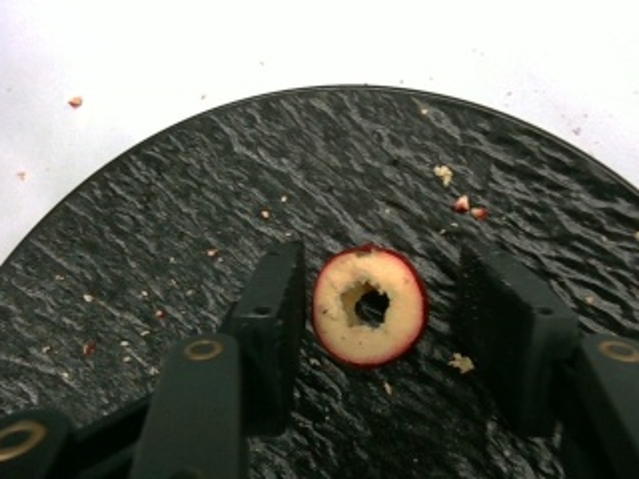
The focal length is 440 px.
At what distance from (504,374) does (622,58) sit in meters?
0.121

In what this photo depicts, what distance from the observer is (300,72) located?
0.497 feet

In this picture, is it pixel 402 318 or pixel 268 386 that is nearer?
pixel 268 386

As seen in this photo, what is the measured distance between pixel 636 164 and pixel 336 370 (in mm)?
109

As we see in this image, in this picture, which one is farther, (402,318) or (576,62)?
(576,62)

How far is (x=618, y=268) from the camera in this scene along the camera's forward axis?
0.103m

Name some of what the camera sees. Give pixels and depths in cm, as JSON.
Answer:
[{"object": "black textured plate", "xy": [170, 200], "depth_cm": 12.6}, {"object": "loose slice", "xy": [372, 304], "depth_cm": 10.5}]

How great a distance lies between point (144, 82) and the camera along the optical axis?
16.1cm

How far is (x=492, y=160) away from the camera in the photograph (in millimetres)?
113

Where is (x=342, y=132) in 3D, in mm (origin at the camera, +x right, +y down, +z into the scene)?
(7, -30, 122)

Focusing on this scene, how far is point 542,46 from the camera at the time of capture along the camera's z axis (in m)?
0.140

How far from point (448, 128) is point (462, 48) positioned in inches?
1.86

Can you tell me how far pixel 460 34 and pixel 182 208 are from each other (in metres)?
0.109

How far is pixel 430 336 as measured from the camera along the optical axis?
0.113 meters

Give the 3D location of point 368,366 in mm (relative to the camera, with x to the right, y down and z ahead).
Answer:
(12, 29, 100)

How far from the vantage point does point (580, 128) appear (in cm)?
13.1

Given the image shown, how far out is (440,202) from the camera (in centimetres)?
11.6
